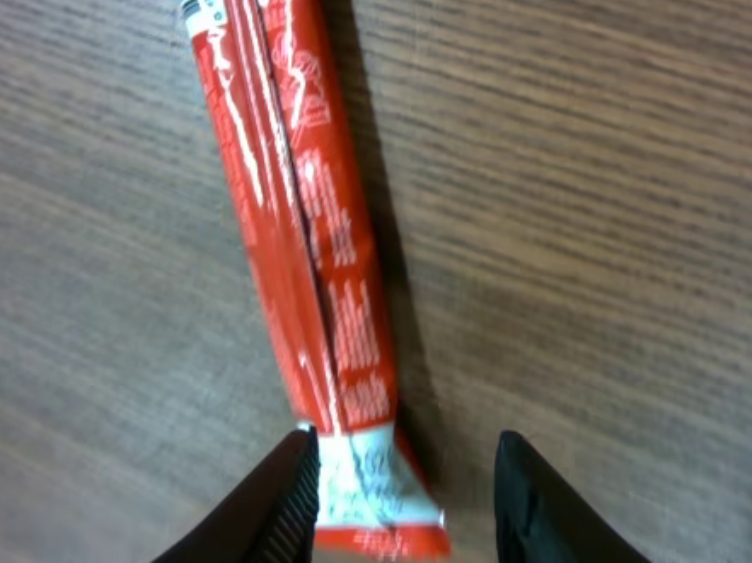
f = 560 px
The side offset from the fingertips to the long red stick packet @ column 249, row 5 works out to 0.03 m to the left.
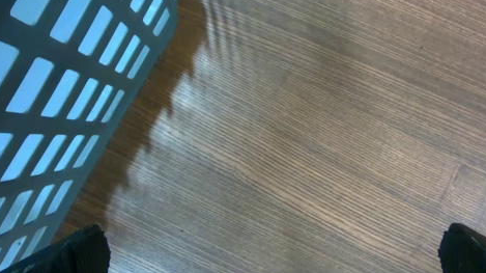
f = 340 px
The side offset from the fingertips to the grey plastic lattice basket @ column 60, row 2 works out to 0.09 m to the left.
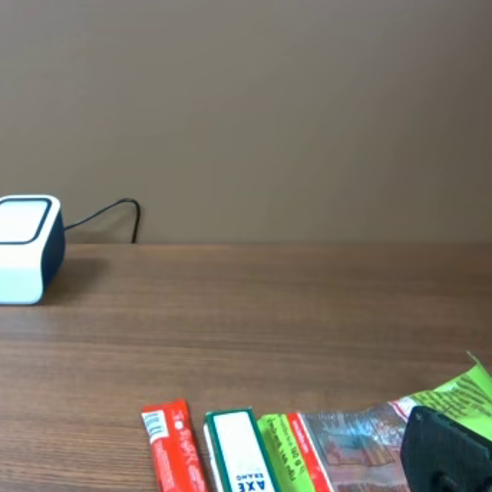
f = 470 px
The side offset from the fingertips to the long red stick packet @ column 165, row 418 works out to 0.01 m to the left.
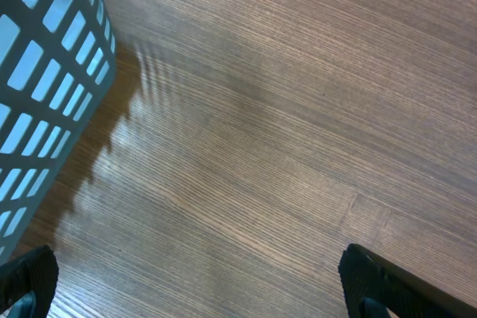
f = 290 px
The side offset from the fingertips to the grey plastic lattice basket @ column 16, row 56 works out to 0.09 m to the left.
